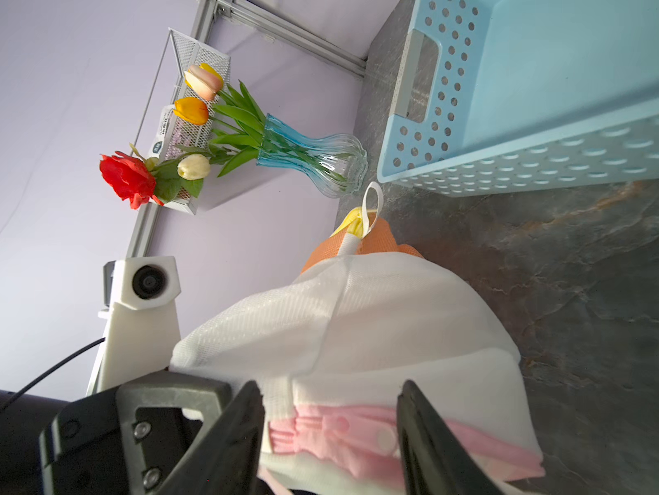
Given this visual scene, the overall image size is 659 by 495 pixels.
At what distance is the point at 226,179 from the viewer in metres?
0.61

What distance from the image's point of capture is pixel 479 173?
0.19 m

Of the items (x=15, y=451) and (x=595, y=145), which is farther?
(x=15, y=451)

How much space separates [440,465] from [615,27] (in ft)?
0.86

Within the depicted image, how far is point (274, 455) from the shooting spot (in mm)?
119

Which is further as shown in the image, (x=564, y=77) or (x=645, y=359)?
(x=564, y=77)

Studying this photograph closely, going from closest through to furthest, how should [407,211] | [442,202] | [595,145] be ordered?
1. [595,145]
2. [442,202]
3. [407,211]

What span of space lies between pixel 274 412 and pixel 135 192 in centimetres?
39.1

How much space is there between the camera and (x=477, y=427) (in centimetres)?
11.6

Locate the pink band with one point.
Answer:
(315,423)

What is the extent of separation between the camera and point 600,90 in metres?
0.18

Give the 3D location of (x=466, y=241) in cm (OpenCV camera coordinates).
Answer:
(12.6, -0.6, 25.7)

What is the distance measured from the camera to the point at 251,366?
13.9 cm

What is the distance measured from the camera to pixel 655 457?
0.427ft

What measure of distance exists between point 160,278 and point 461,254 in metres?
0.25

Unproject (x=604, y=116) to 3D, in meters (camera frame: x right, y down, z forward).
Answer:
(0.103, -0.046, 0.104)

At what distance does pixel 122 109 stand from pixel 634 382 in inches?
31.05

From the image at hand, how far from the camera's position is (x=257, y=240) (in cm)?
63.0
